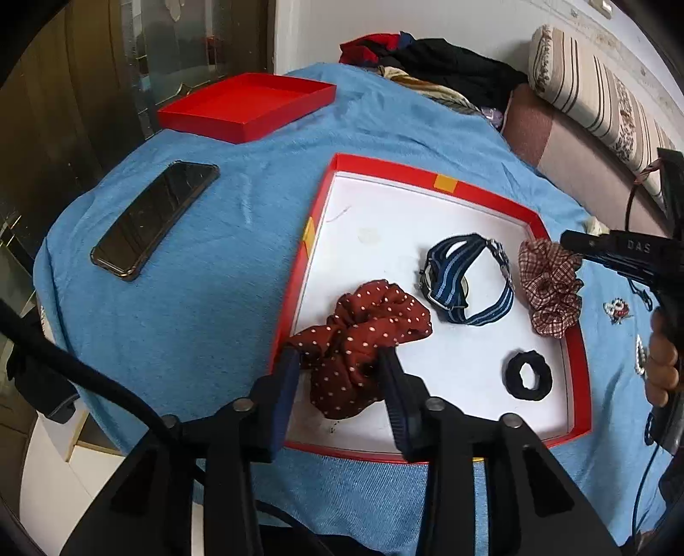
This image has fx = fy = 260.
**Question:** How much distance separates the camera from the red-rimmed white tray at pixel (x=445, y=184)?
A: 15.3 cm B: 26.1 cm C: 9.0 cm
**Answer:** B

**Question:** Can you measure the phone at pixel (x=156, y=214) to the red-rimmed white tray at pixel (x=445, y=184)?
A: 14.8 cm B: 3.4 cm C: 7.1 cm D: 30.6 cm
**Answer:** D

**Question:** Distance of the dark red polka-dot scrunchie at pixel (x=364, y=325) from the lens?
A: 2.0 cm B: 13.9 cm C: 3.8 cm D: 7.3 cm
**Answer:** B

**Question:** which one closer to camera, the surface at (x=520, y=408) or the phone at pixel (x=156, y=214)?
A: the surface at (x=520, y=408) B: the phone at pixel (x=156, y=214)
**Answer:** A

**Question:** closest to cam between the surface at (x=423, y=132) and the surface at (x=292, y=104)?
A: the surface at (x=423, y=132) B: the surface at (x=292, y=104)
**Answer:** B

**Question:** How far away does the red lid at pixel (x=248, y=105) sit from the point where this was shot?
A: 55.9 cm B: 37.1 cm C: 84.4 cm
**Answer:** B

